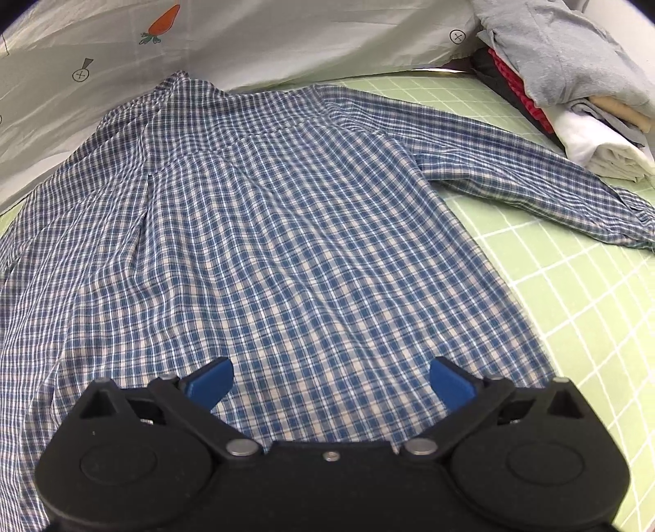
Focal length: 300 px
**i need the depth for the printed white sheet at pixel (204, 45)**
About 281 millimeters

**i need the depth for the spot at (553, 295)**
About 197 millimeters

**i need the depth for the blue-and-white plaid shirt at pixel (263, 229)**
About 225 millimeters

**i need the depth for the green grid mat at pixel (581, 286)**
About 201 millimeters

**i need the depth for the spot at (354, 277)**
About 199 millimeters

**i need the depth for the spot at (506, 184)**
About 217 millimeters

